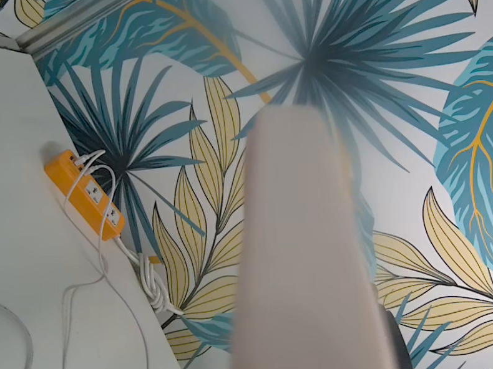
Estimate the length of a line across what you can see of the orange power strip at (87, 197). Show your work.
Physical size ≈ 16.0 cm
Opposite edges: (55, 158), (118, 235)
Size in pixels = √((118 - 55)² + (235 - 158)²) = 99 px
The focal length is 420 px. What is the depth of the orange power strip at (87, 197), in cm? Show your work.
Depth = focal length · physical size / size in pixels = 420 · 16.0 / 99 = 67.9 cm
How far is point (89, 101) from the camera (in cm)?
82.3
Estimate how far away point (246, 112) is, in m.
0.785
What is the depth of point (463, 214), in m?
0.762
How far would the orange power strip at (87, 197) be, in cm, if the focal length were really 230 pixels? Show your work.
Depth = focal length · physical size / size in pixels = 230 · 16.0 / 99 = 37.2 cm
